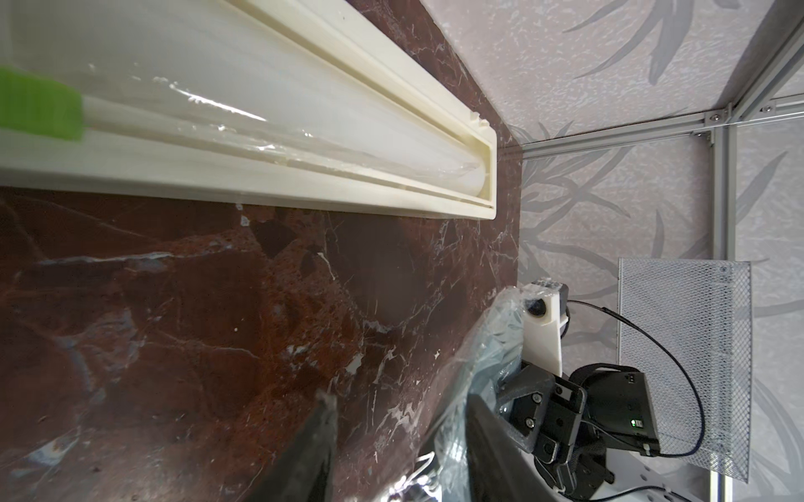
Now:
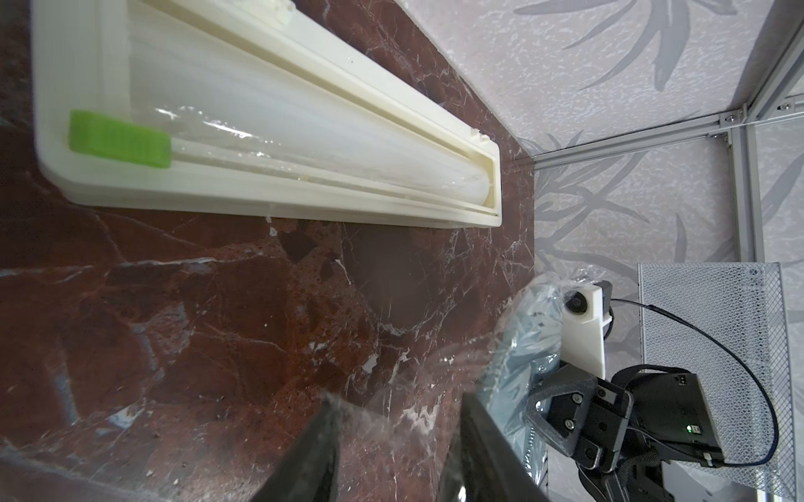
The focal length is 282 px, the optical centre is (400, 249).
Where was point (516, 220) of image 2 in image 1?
[504, 210]
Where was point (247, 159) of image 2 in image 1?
[205, 134]
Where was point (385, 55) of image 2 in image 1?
[377, 19]
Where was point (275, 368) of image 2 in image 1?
[247, 377]
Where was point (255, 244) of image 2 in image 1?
[222, 236]
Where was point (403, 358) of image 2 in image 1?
[389, 356]
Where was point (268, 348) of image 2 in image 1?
[239, 355]
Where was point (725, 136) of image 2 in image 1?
[708, 135]
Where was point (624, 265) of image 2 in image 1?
[604, 258]
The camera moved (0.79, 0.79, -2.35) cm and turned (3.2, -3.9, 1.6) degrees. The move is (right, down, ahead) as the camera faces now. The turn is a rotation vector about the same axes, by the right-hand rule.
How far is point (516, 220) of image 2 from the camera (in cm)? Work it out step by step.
Match in image 1: (504, 210)
Lens distortion: small
Corrected for the turn = (504, 210) rotated by (-3.2, 3.9, -1.6) degrees = (525, 222)
Parallax in x = 525 − 516 = 9 px, too small to triangulate
Depth ≈ 61.3 cm
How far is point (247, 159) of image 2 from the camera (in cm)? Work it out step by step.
Match in image 1: (205, 134)
Lens distortion: small
Corrected for the turn = (205, 134) rotated by (-3.2, 3.9, -1.6) degrees = (233, 161)
Parallax in x = 233 − 247 = -14 px
Pixels from centre = 233 − 400 = -167 px
Depth = (focal length × move right − pixels from centre × move ahead) ÷ parallax = (282 × 0.79 − (-167) × (-2.35)) ÷ (-14) = (222.78 − 392.45) ÷ (-14) = -169.67 ÷ (-14) = 12.1 cm
